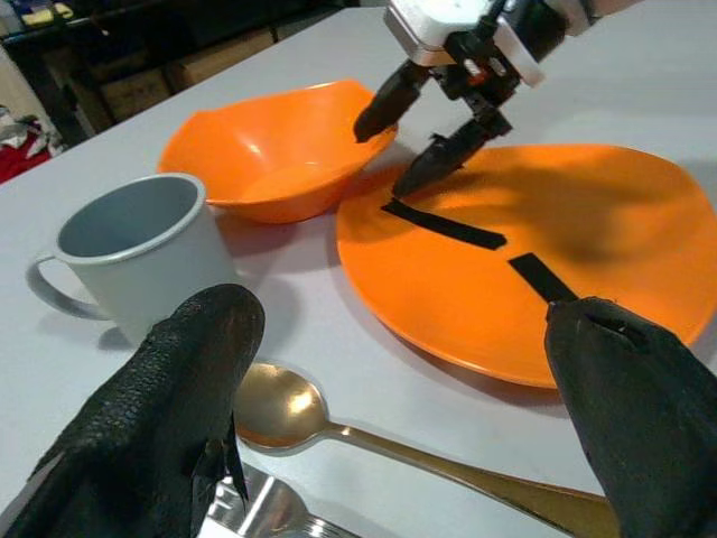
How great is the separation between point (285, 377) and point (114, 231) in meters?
0.144

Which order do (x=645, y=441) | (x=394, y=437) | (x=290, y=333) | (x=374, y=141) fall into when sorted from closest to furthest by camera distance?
(x=645, y=441)
(x=394, y=437)
(x=290, y=333)
(x=374, y=141)

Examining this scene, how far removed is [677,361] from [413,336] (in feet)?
0.537

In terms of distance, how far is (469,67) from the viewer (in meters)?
0.221

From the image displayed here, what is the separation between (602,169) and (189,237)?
278 millimetres

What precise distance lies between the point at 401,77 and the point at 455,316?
16.9cm

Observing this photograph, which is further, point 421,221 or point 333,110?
point 333,110

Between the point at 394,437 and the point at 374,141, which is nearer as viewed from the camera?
the point at 394,437

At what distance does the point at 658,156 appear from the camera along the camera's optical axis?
0.336m

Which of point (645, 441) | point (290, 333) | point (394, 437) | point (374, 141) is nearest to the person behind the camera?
point (645, 441)

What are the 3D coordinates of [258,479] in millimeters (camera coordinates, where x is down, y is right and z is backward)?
(91, -46, -200)

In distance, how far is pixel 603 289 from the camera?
250 mm

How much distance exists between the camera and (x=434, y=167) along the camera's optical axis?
0.970 ft

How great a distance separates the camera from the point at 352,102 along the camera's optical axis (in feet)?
1.303

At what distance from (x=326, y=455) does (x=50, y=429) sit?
6.19 inches

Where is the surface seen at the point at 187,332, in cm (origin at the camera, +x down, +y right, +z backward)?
(1.0, -2.8, -7.2)

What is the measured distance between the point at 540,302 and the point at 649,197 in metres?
0.115

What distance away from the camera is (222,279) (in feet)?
0.883

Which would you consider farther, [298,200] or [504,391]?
[298,200]

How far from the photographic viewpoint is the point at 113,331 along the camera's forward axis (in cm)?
29.8

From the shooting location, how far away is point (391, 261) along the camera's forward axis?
0.957ft

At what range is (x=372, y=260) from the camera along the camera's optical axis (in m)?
0.290

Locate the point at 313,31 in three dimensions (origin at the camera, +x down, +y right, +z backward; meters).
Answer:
(-0.434, -0.094, -0.829)
